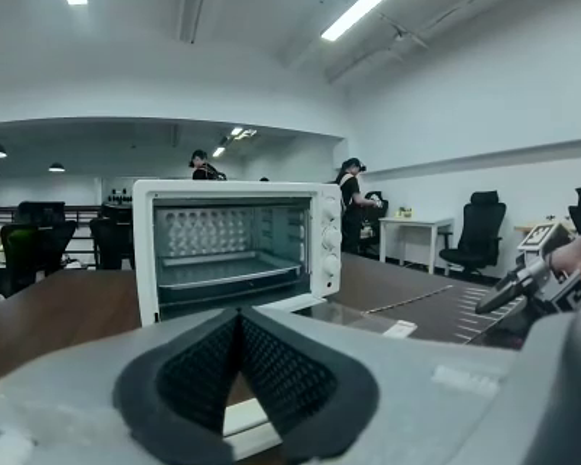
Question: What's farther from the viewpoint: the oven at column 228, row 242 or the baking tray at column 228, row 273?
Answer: Between the baking tray at column 228, row 273 and the oven at column 228, row 242, the one that lies farther from the camera is the oven.

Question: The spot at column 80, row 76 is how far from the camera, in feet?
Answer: The z-distance from the camera to the spot at column 80, row 76 is 4.8 ft.

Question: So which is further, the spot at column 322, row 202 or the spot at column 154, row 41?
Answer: In terms of distance to the camera, between the spot at column 322, row 202 and the spot at column 154, row 41 the larger belongs to the spot at column 154, row 41.

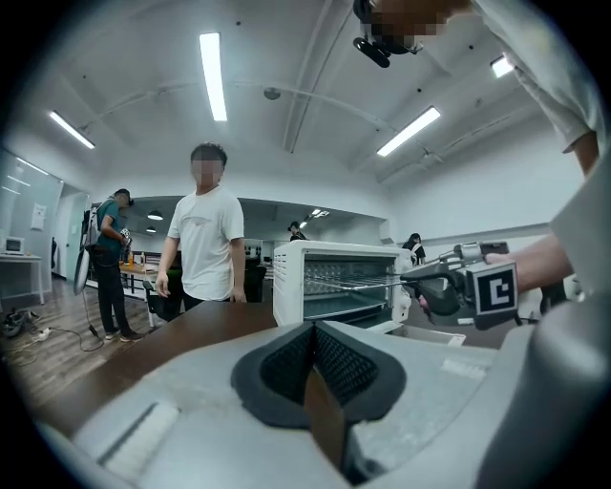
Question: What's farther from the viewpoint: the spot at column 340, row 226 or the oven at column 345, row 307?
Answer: Between the oven at column 345, row 307 and the spot at column 340, row 226, the one that lies farther from the camera is the spot at column 340, row 226.

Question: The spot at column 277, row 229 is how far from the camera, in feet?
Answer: The z-distance from the camera to the spot at column 277, row 229 is 15.2 ft.

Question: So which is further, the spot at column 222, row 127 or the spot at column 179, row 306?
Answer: In terms of distance to the camera, between the spot at column 222, row 127 and the spot at column 179, row 306 the larger belongs to the spot at column 222, row 127.

